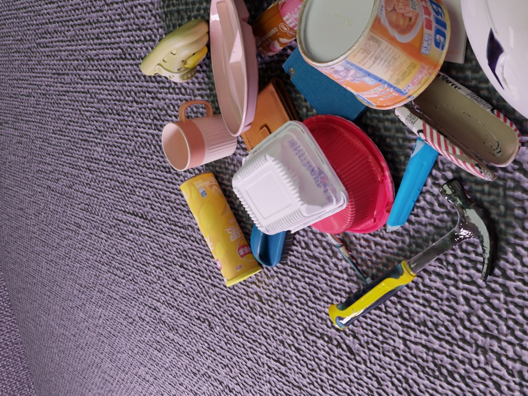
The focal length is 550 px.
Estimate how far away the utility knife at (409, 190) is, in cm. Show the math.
Edges: (425, 141), (389, 231)
True size across the view: about 12.9 cm
Size in pixels = sqrt((425 - 389)^2 + (231 - 141)^2) = 97 px
Distance = focal length * true size / size in pixels = 550 * 12.9 / 97 = 73.1 cm
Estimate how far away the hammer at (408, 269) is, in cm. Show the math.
Edges: (464, 188), (335, 326)
True size across the view: about 26.5 cm
Size in pixels = sqrt((464 - 335)^2 + (326 - 188)^2) = 189 px
Distance = focal length * true size / size in pixels = 550 * 26.5 / 189 = 77.1 cm
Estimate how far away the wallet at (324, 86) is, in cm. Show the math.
Edges: (284, 62), (355, 120)
True size across the view: about 12.8 cm
Size in pixels = sqrt((355 - 284)^2 + (120 - 62)^2) = 92 px
Distance = focal length * true size / size in pixels = 550 * 12.8 / 92 = 76.5 cm
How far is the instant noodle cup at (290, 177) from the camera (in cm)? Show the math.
Edges: (264, 139), (317, 222)
True size across the view: about 13.7 cm
Size in pixels = sqrt((317 - 264)^2 + (222 - 139)^2) = 98 px
Distance = focal length * true size / size in pixels = 550 * 13.7 / 98 = 76.9 cm
